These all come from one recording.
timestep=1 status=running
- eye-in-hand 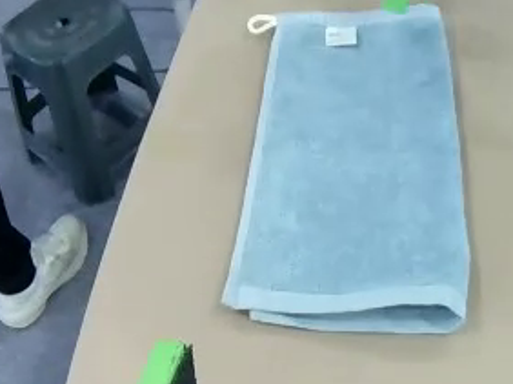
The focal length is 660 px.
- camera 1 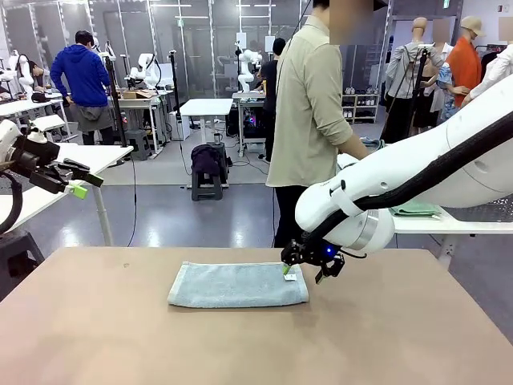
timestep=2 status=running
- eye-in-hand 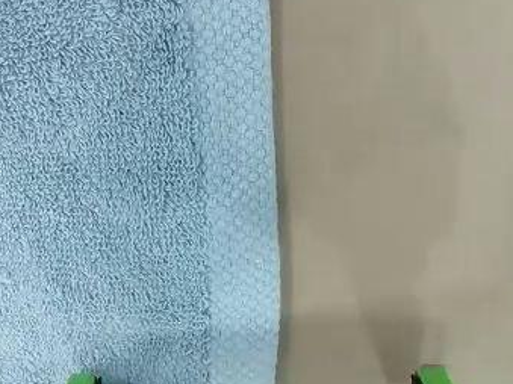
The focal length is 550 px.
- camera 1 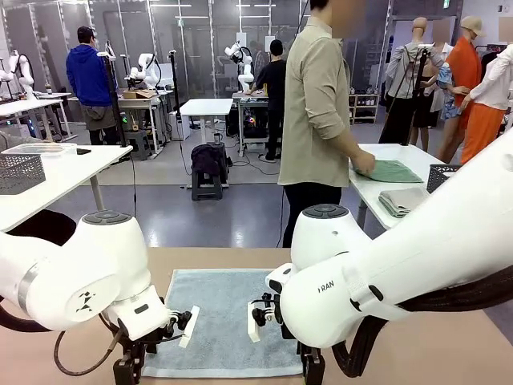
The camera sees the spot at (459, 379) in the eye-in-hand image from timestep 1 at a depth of 430 millimetres.
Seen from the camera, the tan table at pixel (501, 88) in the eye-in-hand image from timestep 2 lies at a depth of 123 millimetres.
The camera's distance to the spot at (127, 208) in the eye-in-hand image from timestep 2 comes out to 131 millimetres.
